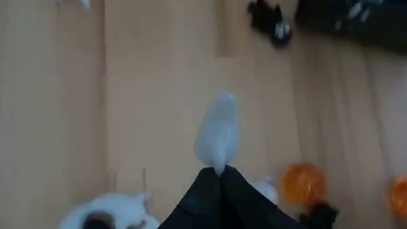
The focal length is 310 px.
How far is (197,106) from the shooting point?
0.191 meters

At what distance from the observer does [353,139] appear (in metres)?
0.193

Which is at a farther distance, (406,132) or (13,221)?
(406,132)

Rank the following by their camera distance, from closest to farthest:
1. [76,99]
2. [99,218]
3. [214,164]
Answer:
[214,164] → [99,218] → [76,99]

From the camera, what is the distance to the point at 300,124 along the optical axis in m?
0.193

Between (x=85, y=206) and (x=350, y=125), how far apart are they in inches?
6.39

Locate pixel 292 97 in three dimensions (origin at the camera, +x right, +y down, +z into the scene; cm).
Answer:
(5.4, -1.0, 19.8)

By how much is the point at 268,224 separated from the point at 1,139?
0.561ft

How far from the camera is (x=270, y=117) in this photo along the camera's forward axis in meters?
0.193

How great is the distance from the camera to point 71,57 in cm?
19.3

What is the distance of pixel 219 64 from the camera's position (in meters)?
0.200

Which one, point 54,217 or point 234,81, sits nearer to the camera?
point 54,217

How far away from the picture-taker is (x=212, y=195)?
82 millimetres

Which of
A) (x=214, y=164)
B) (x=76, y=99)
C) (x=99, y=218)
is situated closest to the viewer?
(x=214, y=164)

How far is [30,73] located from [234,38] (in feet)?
0.425

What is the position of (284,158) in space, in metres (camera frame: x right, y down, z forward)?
(0.047, 0.026, 0.187)

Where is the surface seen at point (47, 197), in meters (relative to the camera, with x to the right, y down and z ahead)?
(-0.087, 0.047, 0.169)

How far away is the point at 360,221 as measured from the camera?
18.1 cm

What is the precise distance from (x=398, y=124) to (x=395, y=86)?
0.95 inches

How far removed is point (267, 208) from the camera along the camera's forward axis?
0.076 m

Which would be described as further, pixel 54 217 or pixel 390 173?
pixel 390 173

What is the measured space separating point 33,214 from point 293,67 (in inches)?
6.94

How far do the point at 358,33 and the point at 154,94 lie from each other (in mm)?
125
